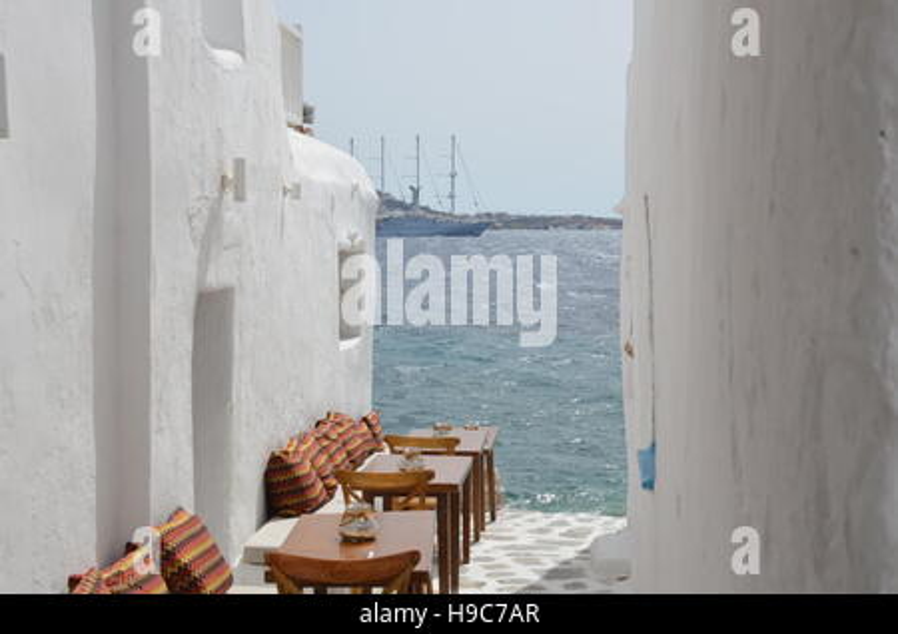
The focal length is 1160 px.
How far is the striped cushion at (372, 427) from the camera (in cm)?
1224.2
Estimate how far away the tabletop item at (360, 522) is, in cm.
583.6
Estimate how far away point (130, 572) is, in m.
5.246
